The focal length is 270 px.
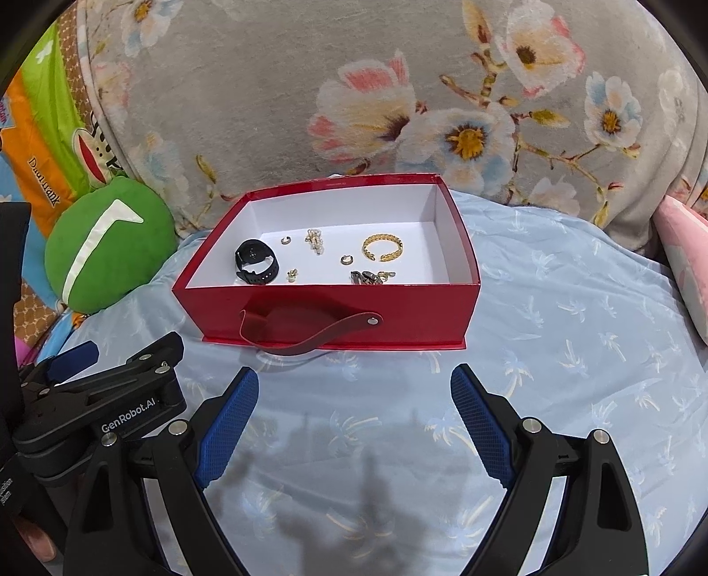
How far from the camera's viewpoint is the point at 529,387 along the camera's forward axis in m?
0.226

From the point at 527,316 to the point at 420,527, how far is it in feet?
0.887

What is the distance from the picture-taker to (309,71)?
30.0 cm

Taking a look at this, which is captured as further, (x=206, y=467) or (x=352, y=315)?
(x=352, y=315)

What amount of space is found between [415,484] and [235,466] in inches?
6.09

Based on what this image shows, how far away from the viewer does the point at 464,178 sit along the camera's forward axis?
423 mm

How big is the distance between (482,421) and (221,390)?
26.5cm

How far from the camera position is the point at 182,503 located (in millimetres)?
41

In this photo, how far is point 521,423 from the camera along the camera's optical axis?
6.9 centimetres

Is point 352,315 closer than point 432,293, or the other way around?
point 432,293

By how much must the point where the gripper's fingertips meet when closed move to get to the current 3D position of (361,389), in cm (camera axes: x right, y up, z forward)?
(0.5, -5.0, 12.3)

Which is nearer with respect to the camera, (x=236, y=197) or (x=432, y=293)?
(x=432, y=293)

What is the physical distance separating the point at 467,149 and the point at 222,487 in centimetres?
54.5

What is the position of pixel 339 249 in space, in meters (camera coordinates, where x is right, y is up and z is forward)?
(-0.025, 0.075, 0.416)

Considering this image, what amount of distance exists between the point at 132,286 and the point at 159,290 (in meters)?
0.125

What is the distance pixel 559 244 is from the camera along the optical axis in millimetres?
356

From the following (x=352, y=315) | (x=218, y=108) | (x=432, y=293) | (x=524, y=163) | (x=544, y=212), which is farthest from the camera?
(x=544, y=212)

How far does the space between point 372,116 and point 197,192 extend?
379 millimetres

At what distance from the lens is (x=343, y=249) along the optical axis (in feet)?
1.353

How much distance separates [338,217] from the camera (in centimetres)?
45.0

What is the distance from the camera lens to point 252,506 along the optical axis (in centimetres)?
16.5

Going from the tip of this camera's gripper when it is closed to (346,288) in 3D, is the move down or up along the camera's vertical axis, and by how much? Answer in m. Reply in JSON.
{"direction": "up", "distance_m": 0.044}

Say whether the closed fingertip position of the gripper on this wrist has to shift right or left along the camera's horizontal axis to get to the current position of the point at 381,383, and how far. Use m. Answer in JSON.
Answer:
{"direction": "right", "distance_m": 0.024}

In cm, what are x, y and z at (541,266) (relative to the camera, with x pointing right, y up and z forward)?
(28.1, 4.8, 34.5)

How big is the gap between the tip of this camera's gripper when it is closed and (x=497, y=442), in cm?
7.5

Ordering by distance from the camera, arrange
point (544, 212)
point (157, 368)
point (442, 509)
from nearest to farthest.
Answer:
point (157, 368) < point (442, 509) < point (544, 212)

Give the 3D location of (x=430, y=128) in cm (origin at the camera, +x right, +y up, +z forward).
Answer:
(12.0, 26.9, 36.6)
